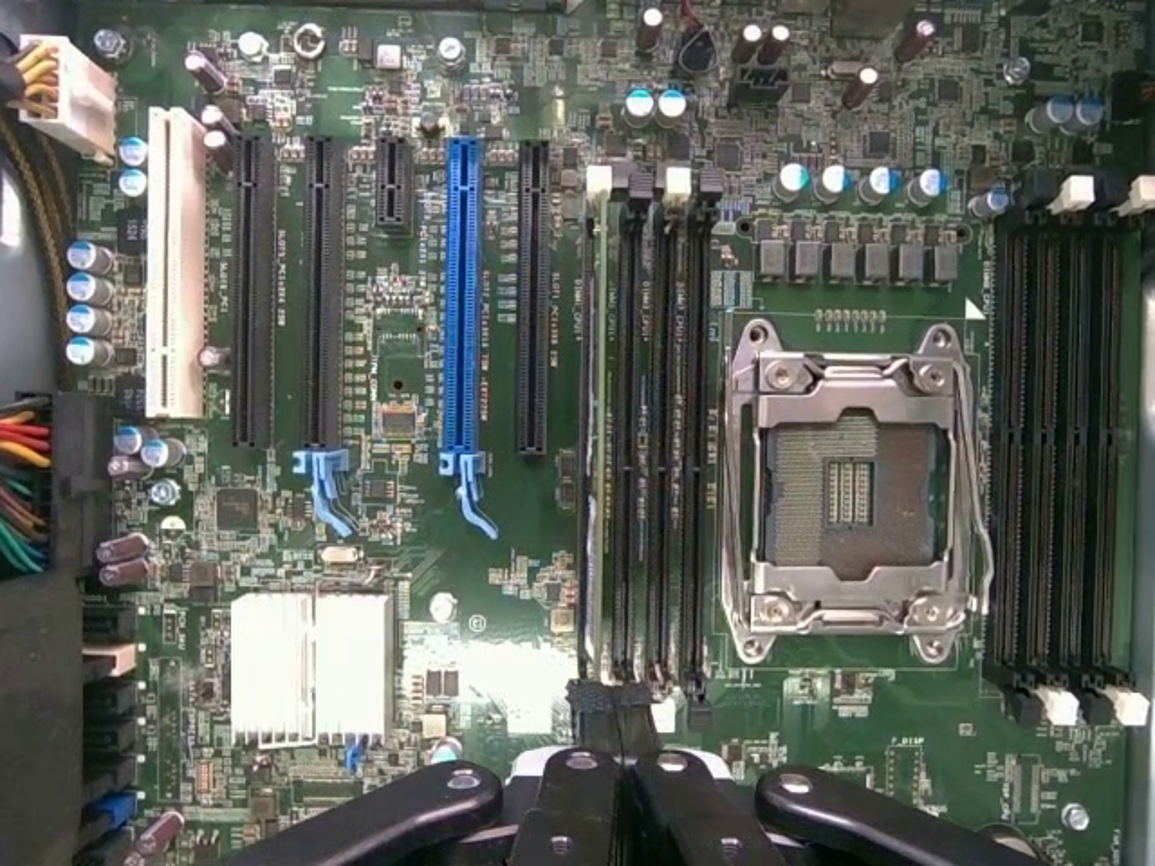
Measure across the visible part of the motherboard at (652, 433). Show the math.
Real span ≈ 30.8 cm
Edge pixels: (116, 433), (1134, 433)
Span in the image = 1134 - 116 = 1018 px
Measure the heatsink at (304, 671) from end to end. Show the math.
Real span ≈ 4.6 cm
Edge pixels: (231, 671), (394, 671)
Span in the image = 394 - 231 = 163 px
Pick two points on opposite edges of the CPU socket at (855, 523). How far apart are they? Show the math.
Real span ≈ 8.4 cm
Edge pixels: (855, 354), (855, 634)
Span in the image = 634 - 354 = 280 px
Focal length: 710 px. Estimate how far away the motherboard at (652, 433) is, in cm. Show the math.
Distance = focal length · real span / span in the image = 710 · 30.8 / 1018 = 21.5 cm
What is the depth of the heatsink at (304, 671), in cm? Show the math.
Distance = focal length · real span / span in the image = 710 · 4.6 / 163 = 20.0 cm
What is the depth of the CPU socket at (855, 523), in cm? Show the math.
Distance = focal length · real span / span in the image = 710 · 8.4 / 280 = 21.3 cm
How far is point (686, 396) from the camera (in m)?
0.21
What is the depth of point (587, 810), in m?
0.08
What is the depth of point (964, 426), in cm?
21.5
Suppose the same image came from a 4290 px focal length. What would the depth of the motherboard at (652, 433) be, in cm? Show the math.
Distance = focal length · real span / span in the image = 4290 · 30.8 / 1018 = 129.8 cm
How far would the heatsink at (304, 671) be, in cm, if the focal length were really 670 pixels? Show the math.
Distance = focal length · real span / span in the image = 670 · 4.6 / 163 = 18.9 cm
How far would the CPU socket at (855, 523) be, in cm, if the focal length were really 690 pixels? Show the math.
Distance = focal length · real span / span in the image = 690 · 8.4 / 280 = 20.7 cm
